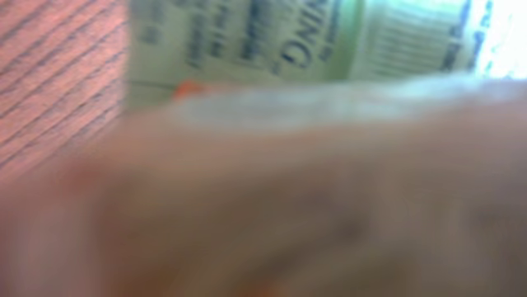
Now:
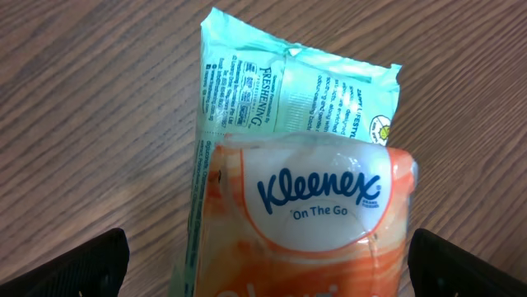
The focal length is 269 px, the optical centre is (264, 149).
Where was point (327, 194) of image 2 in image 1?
moved
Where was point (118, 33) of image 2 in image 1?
out of view
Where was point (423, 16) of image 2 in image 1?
out of view
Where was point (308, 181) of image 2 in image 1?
moved
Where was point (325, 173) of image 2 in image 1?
moved
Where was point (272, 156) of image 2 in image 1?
moved
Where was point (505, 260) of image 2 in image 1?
out of view
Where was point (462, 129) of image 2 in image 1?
out of view
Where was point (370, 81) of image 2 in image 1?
out of view
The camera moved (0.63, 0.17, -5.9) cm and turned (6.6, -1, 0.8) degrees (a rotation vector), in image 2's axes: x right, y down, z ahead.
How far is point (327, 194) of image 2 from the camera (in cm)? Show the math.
Match in image 1: it moved, so can't triangulate
Depth ≈ 6.3 cm
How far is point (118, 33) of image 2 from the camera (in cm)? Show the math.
Match in image 1: out of view, so can't triangulate
Depth ≈ 18.7 cm
